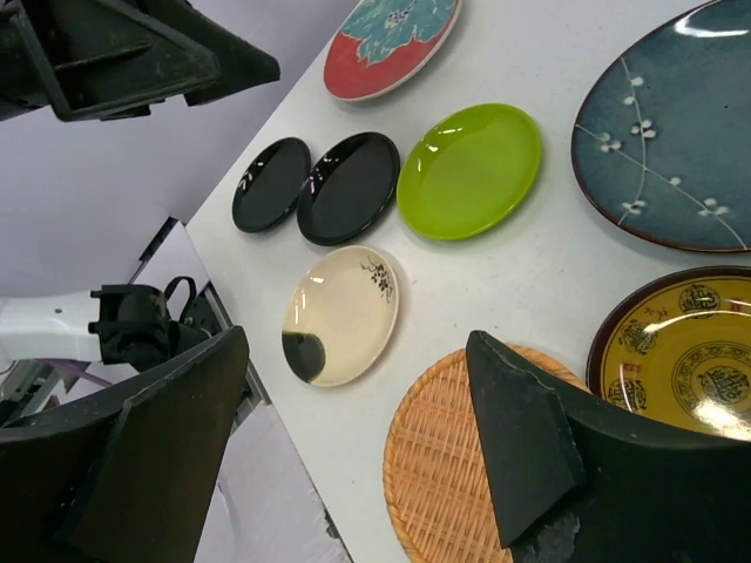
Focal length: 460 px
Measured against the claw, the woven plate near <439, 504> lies right.
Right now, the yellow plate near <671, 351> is 9.9 inches from the gripper tips.
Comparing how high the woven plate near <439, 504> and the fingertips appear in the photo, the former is lower.
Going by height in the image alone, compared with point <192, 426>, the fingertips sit higher.
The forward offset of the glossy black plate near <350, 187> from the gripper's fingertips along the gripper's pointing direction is 14.1 inches.
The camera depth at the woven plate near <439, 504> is 13.5 inches.
